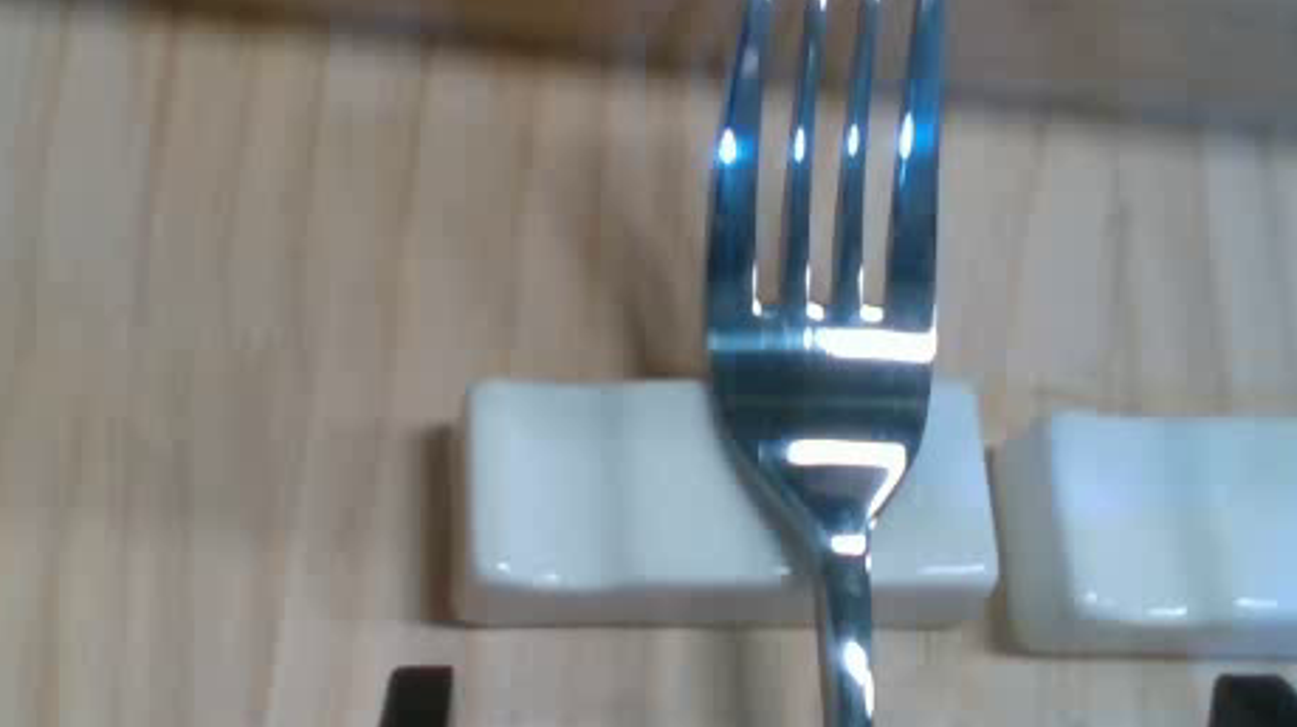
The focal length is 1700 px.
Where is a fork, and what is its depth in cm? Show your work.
Pixel: (821, 384)
Opposite edges: (730, 446), (913, 450)
Size in the image = √((913 − 730)² + (450 − 446)²) = 183 px
Real size ≈ 2.5 cm
Depth = focal length × real size / size in the image = 1700 × 2.5 / 183 = 23.2 cm
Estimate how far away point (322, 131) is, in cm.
27.4
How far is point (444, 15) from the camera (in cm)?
27.6
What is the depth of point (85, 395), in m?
0.25
